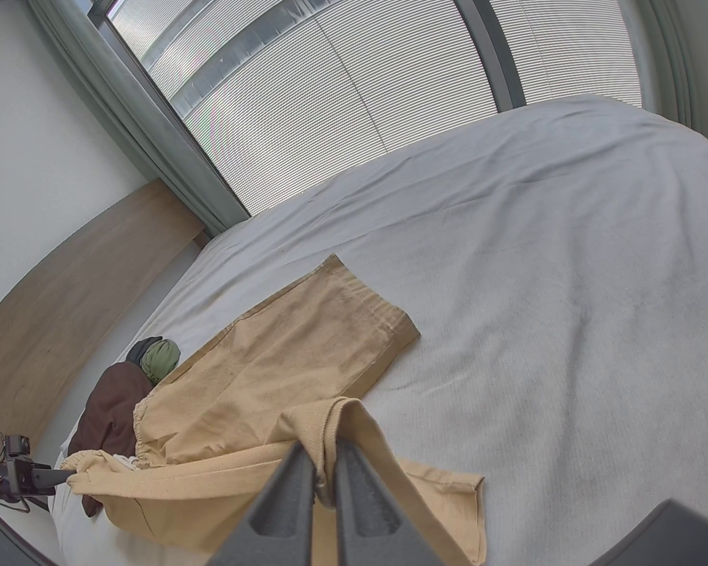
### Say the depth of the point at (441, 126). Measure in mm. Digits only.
1010

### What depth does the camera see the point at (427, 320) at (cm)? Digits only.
25.6

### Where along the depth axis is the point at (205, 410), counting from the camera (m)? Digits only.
0.243

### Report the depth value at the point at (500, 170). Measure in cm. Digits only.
44.0

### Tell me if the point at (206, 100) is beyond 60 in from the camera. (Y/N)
N.

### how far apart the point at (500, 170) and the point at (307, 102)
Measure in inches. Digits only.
36.3

